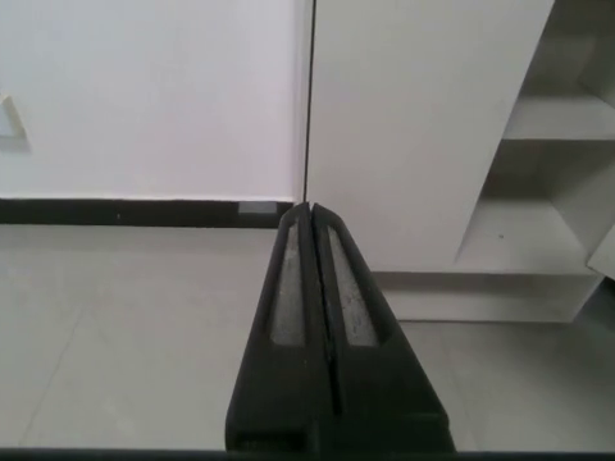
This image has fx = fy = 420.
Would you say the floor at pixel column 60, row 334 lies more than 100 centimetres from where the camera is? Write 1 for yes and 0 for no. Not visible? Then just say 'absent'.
0
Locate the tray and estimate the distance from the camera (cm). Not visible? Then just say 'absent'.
absent
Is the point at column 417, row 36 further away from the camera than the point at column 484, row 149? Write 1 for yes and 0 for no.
0
